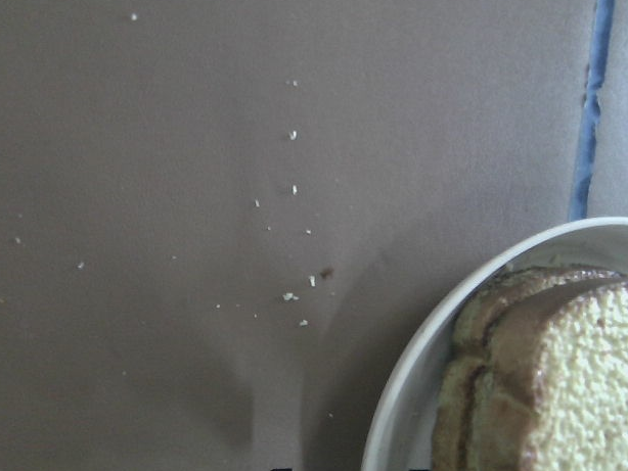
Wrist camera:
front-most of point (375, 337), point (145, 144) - Point (145, 144).
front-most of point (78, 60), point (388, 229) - Point (78, 60).
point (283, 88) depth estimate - 167 mm.
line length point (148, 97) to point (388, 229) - 96 mm.
